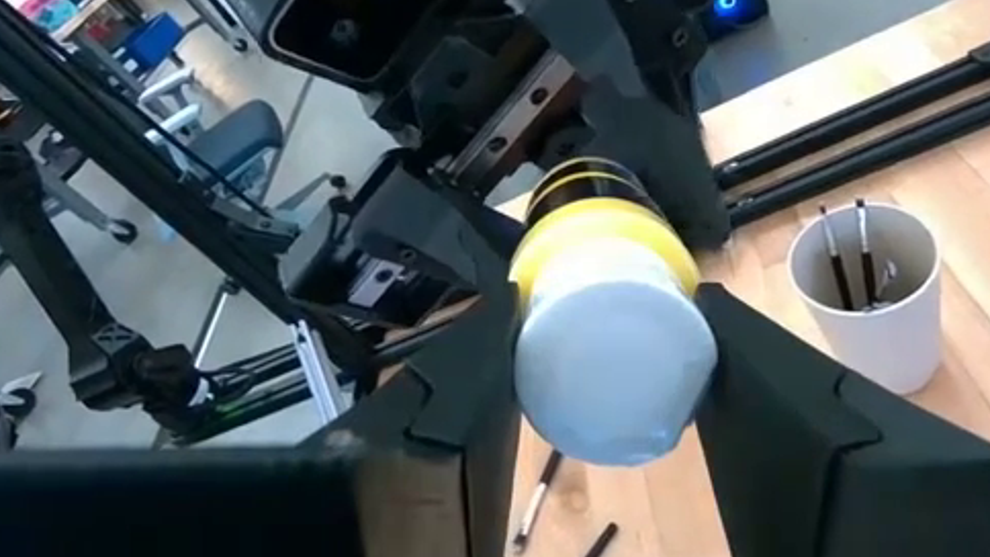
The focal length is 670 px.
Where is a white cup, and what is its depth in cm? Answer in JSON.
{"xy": [884, 338], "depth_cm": 39.4}
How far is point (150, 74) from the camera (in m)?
4.785
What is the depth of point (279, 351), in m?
0.827
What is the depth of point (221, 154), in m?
2.454
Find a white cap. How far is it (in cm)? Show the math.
Location: (616, 351)
Edges: (524, 325), (706, 380)
Size in pixels = √((706 - 524)² + (380 - 325)²) = 190 px
Physical size ≈ 2.5 cm
Depth = focal length × physical size / size in pixels = 670 × 2.5 / 190 = 8.8 cm
